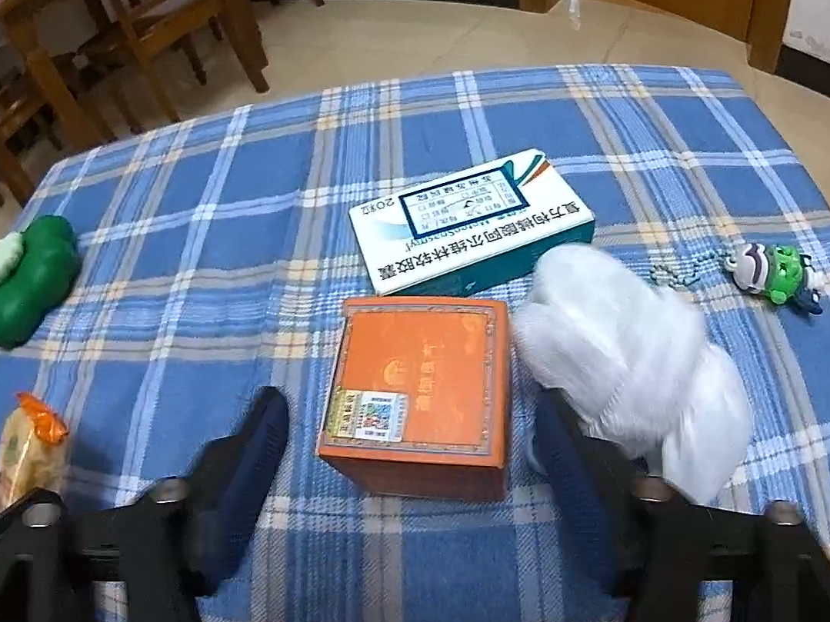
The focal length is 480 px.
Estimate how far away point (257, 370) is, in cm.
17.7
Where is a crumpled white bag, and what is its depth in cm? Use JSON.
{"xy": [628, 354], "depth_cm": 11.3}
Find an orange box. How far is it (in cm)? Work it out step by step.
Location: (420, 400)
Endpoints: (330, 389), (510, 403)
Size in pixels = √((510 - 330)² + (403 - 389)²) = 181 px
Real size ≈ 4.3 cm
Distance from the camera = focal length · real size / size in pixels = 480 · 4.3 / 181 = 11.4 cm
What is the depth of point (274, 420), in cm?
10.7
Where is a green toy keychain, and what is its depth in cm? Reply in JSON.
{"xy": [774, 277], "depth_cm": 14.7}
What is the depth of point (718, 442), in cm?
9.6
